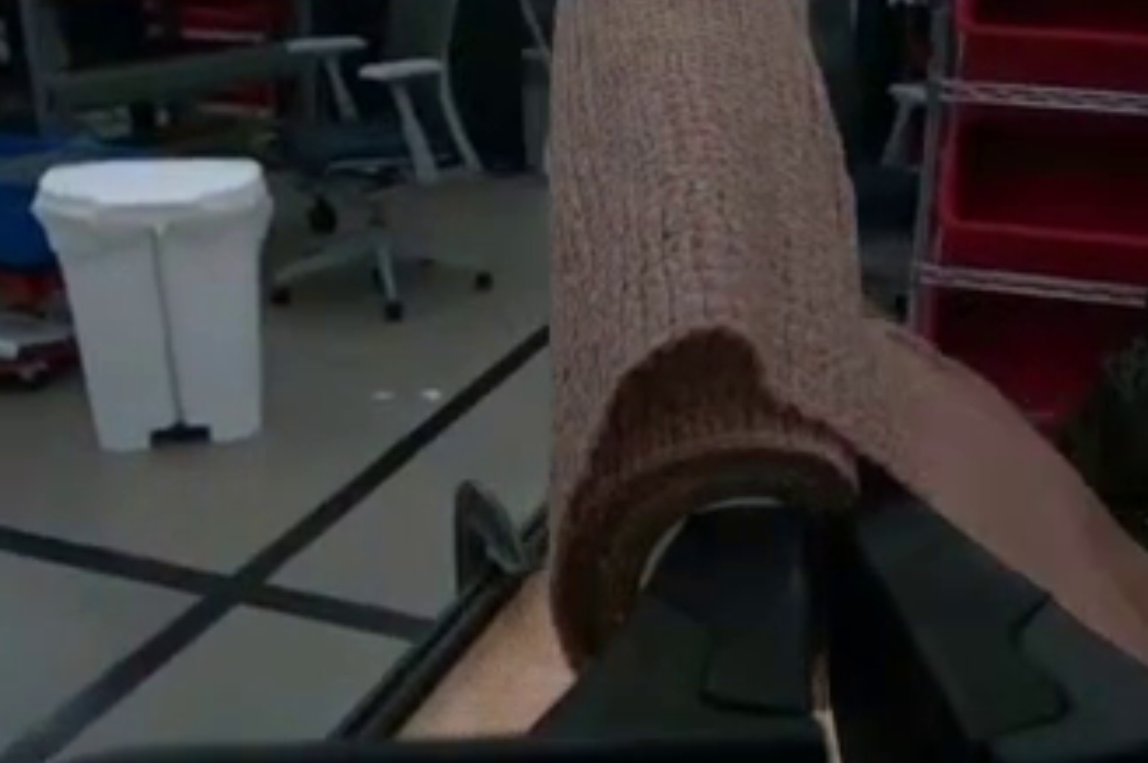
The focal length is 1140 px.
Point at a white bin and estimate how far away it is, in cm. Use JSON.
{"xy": [162, 285], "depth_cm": 248.3}
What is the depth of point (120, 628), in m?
1.999
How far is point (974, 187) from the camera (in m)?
2.126
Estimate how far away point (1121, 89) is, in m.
1.932
